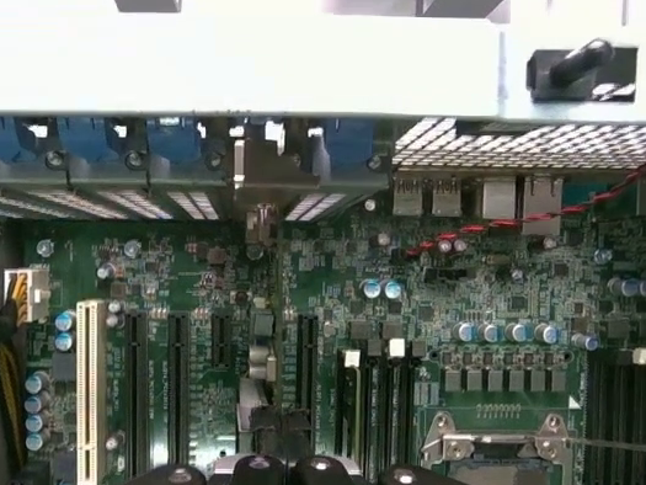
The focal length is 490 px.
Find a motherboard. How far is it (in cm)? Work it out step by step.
Location: (442, 358)
Edge pixels: (28, 347), (588, 363)
Apparent size = √((588 − 28)² + (363 − 347)²) = 560 px
Physical size ≈ 27.5 cm
Distance from the camera = focal length × physical size ÷ apparent size = 490 × 27.5 ÷ 560 = 24.1 cm
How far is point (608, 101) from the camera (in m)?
0.085
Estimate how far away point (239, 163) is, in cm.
12.4
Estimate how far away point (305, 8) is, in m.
0.247
